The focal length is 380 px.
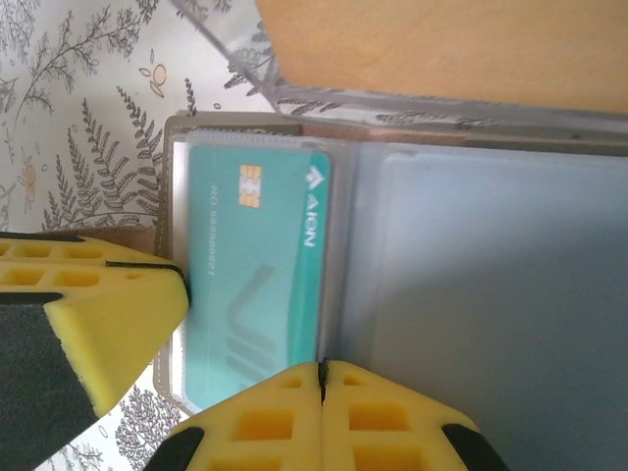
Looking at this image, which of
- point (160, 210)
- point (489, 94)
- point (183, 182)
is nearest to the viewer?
point (489, 94)

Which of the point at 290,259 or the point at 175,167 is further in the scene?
the point at 175,167

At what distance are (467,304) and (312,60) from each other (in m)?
0.06

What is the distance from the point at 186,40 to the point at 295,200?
0.08 metres

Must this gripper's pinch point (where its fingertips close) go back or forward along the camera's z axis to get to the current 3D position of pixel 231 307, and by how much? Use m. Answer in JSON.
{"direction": "forward", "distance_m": 0.018}

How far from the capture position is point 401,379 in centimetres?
8.4

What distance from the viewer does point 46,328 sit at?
87mm

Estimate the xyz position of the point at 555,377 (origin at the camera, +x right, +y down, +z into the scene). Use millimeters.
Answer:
(43, 25, 68)

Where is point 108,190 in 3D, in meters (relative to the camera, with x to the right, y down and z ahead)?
(-0.089, -0.019, 0.162)

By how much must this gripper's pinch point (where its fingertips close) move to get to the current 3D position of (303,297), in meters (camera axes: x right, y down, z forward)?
(-0.004, -0.020, 0.002)

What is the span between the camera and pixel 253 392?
0.08 m

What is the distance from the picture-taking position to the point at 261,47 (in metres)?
0.11

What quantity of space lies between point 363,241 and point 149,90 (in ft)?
0.35

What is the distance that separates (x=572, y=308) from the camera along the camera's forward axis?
6.5 centimetres

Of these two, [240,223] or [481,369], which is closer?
[481,369]

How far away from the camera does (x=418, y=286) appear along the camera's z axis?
78 mm

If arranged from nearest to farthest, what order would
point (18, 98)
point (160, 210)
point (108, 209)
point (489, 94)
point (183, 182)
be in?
point (489, 94)
point (183, 182)
point (160, 210)
point (108, 209)
point (18, 98)

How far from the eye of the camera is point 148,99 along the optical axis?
5.54 inches

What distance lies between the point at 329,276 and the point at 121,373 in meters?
0.06

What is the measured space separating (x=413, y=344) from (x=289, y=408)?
0.094 ft

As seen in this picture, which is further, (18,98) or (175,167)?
(18,98)

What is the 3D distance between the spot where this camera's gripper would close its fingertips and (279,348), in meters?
0.01

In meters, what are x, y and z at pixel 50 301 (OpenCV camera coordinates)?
(-0.062, 0.015, 0.088)

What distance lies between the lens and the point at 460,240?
73mm

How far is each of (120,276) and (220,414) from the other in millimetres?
58

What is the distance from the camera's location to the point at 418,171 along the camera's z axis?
82 millimetres

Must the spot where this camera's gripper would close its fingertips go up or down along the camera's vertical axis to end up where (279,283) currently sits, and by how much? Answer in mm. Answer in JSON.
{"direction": "up", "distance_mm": 23}
